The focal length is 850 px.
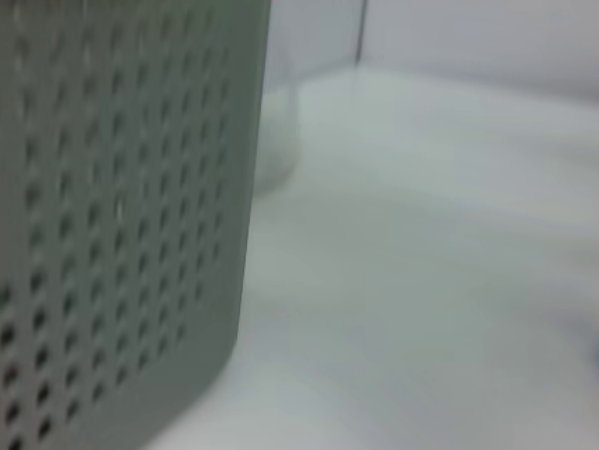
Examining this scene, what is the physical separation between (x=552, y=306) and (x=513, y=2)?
481mm

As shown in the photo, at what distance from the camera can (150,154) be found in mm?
230

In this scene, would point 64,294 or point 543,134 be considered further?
point 543,134

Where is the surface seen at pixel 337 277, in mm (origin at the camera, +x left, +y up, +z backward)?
(-18, -25, -410)

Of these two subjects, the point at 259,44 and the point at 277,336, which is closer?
the point at 259,44

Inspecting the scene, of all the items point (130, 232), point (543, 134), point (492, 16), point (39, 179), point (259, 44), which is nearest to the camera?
point (39, 179)

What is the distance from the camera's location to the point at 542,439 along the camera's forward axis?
0.30 meters

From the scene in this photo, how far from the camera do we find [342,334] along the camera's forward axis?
0.36m

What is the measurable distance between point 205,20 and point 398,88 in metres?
0.58

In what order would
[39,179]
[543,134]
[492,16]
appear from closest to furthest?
[39,179] < [543,134] < [492,16]

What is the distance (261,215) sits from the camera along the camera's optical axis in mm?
478

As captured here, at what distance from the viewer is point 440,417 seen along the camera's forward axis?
0.31 metres

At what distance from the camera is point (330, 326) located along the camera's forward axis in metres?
0.36

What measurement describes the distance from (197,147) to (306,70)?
56.8 cm

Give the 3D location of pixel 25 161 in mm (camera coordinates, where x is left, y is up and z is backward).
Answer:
(61, 14, -189)

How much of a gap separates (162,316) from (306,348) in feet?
0.33

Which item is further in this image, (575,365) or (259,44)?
(575,365)

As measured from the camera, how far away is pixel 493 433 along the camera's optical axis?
30.2 centimetres

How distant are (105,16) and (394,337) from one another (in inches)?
8.08

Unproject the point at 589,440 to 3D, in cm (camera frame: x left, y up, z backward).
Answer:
(-10.2, -7.6, -30.4)

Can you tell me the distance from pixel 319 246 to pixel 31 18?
27.6cm

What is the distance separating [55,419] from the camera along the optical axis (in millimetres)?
219

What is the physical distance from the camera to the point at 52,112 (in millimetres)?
193
